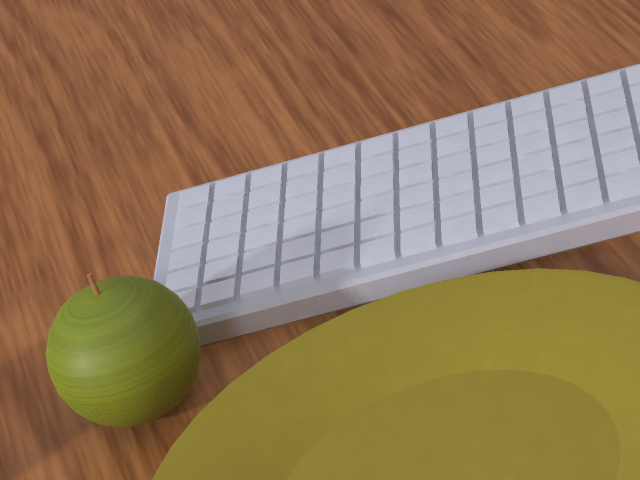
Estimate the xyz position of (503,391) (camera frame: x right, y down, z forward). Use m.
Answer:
(0.074, 0.061, 0.853)

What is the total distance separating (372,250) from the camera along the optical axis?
3.122 ft

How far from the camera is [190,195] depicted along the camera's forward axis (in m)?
1.051

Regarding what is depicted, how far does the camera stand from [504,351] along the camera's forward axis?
2.859 ft

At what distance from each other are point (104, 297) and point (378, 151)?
7.35 inches

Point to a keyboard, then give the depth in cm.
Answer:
(407, 208), 97.5 cm

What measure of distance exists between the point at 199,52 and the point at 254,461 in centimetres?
42.6

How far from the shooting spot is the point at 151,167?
1129 mm

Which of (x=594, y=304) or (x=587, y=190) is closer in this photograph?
(x=594, y=304)

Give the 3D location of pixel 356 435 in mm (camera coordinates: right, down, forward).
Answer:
(15, 79, 860)

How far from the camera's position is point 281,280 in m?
0.955

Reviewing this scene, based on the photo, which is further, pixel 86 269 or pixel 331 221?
pixel 86 269

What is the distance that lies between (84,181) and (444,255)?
0.278 metres

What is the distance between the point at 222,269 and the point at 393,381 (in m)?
0.133

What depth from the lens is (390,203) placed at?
3.220 ft

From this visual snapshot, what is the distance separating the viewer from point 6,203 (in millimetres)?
1149

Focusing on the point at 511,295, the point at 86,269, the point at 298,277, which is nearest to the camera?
the point at 511,295

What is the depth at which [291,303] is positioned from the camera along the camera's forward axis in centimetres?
94.7
